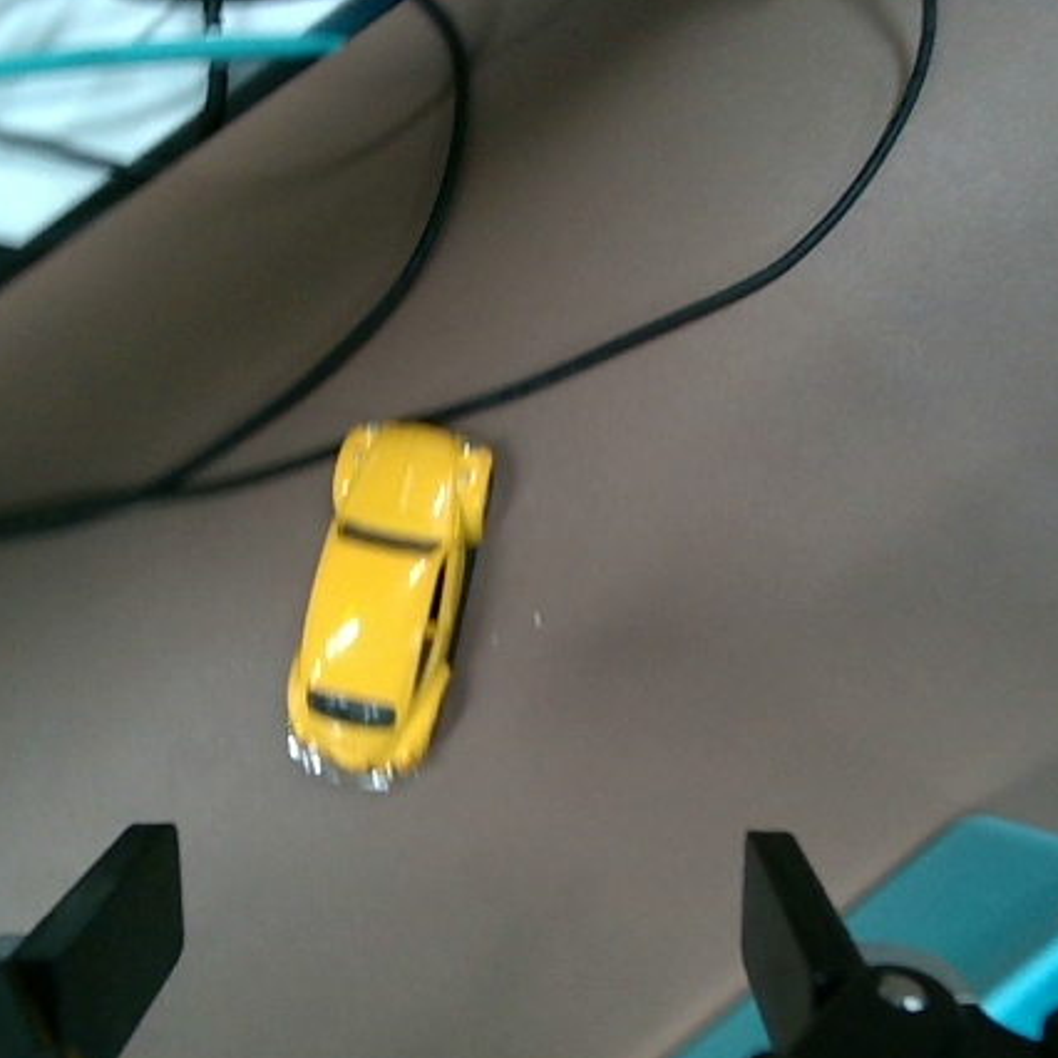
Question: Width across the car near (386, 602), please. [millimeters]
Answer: 46 millimeters

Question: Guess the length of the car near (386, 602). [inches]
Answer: 4.3 inches

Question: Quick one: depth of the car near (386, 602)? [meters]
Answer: 0.283 meters

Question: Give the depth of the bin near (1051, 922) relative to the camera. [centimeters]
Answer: 21.1 centimeters

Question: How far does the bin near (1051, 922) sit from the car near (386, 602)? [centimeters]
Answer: 18.5 centimeters

